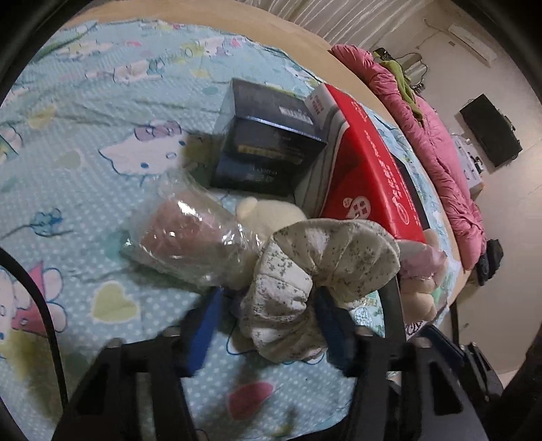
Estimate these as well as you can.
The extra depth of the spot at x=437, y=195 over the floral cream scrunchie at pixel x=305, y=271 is 0.50 meters.
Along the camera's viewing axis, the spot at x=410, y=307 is 0.17 meters out.
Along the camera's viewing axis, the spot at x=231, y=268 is 0.12 meters out.
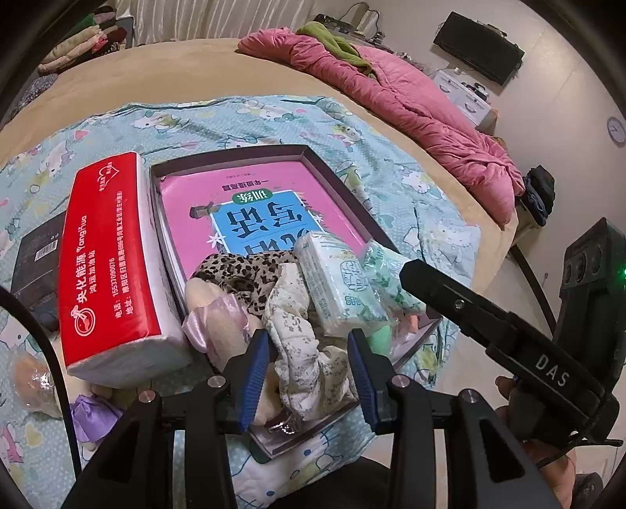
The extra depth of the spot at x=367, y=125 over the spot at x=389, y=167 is 0.08 meters.
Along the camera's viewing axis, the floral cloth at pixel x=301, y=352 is 0.12 meters out.
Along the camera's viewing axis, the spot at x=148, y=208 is 0.16 meters out.
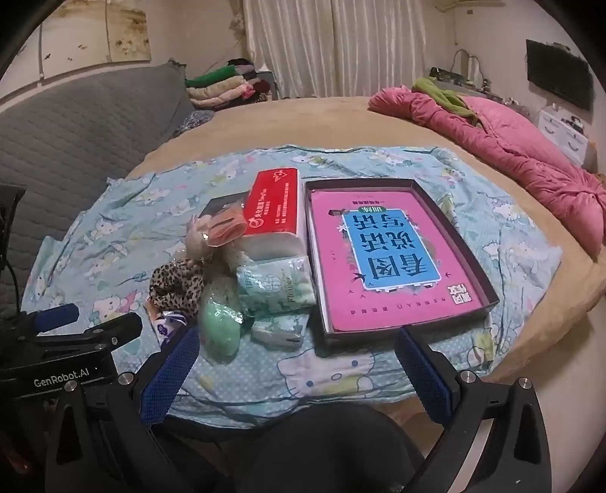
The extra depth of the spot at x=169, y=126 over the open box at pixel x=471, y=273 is 0.86 meters.
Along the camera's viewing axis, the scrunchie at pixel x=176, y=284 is 0.26 meters out.
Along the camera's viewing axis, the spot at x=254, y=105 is 1.48 meters out.
